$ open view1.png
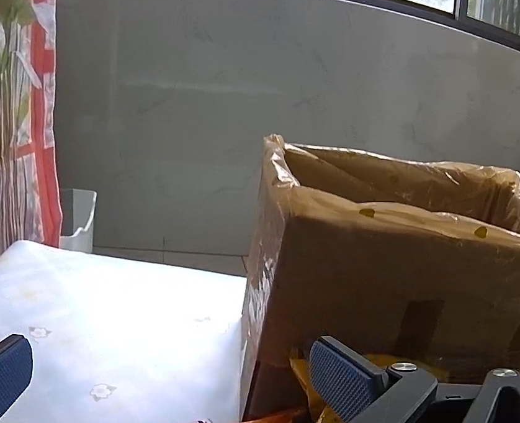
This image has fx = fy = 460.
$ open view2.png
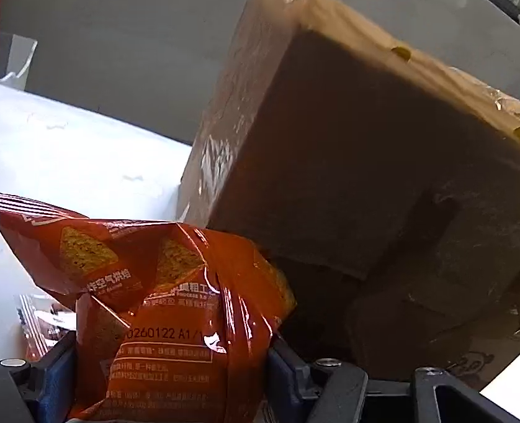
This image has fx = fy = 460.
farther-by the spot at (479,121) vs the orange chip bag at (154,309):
4.1 inches
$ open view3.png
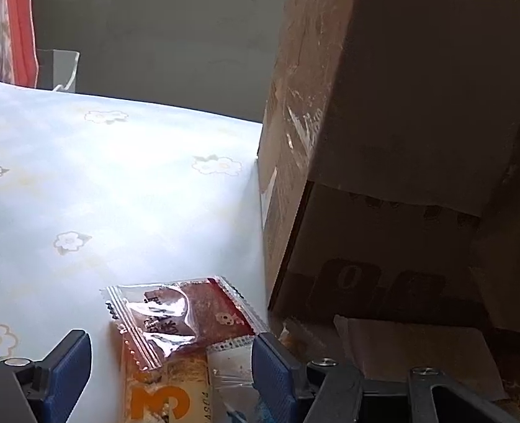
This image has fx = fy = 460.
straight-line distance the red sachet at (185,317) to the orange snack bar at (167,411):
2.0 inches
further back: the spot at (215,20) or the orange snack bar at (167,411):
the spot at (215,20)
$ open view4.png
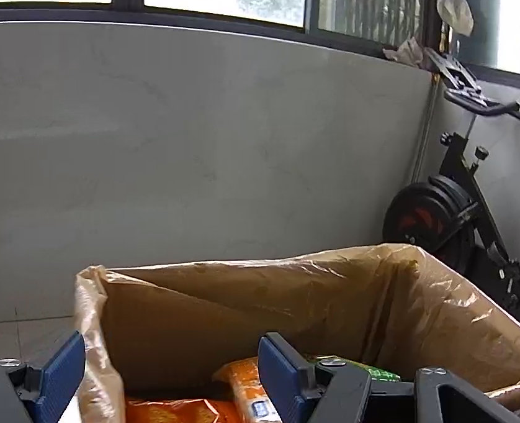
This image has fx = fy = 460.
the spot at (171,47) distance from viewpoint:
55.2 inches
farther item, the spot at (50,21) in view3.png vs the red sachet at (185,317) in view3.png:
the spot at (50,21) in view3.png
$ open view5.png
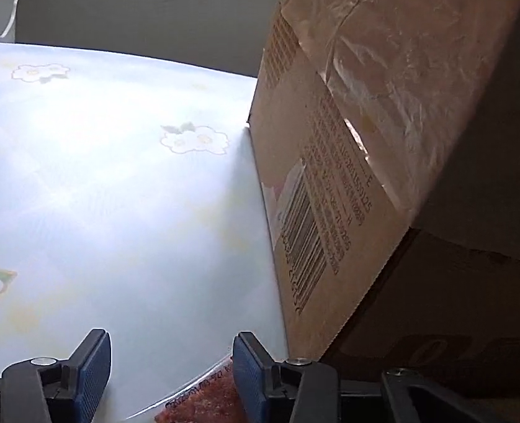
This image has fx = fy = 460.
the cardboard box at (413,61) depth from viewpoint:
4.7 inches
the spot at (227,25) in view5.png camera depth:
55.1 inches
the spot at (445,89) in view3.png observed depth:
7.7 inches
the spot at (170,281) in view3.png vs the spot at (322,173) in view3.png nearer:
the spot at (322,173) in view3.png
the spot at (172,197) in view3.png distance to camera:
14.1 inches
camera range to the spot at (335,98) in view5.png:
6.7 inches
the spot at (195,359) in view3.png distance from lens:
8.0 inches
